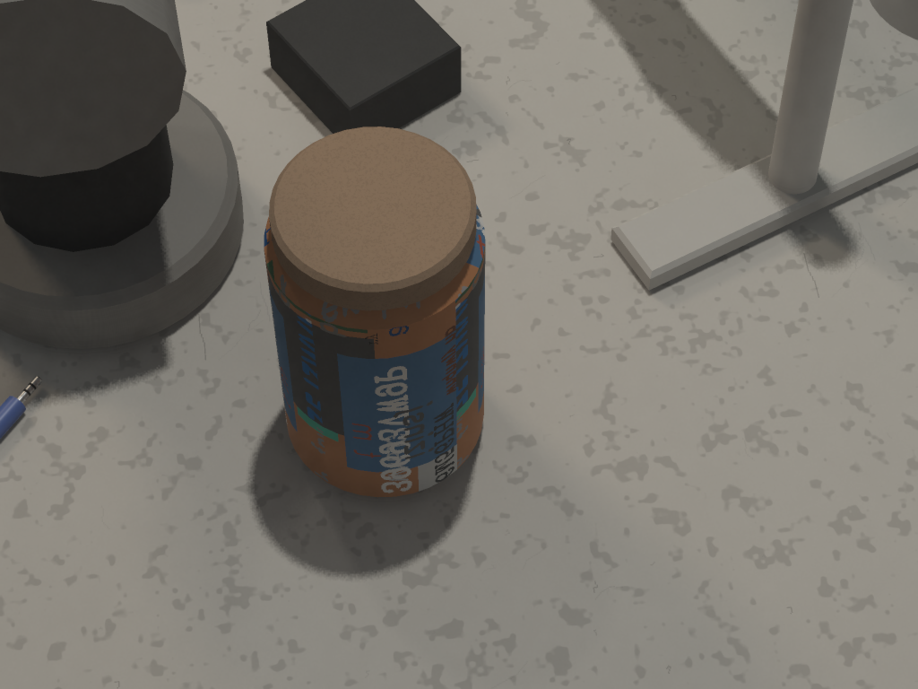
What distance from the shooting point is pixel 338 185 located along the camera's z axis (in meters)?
0.78

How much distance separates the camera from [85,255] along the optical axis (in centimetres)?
89.7

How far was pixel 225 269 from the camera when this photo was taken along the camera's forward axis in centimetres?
92.7

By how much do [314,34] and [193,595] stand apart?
25.8 cm

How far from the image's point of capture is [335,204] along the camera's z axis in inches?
30.61

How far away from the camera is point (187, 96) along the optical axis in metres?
0.94

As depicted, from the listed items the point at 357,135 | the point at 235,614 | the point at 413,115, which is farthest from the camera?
the point at 413,115

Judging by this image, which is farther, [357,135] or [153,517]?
[153,517]

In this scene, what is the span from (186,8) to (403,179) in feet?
0.90

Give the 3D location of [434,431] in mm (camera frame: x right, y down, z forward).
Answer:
(-9, 33, 839)

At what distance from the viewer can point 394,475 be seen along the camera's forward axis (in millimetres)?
854

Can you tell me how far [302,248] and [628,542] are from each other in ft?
0.61

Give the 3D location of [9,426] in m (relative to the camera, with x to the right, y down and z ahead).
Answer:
(-0.178, 0.032, 0.888)

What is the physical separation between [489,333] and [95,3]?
234 mm

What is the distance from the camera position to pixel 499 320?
3.021 ft

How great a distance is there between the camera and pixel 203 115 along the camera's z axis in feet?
3.07

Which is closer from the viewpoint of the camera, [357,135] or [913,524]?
[357,135]

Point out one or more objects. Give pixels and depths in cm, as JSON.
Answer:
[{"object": "box", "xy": [364, 61], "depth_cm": 95.8}]
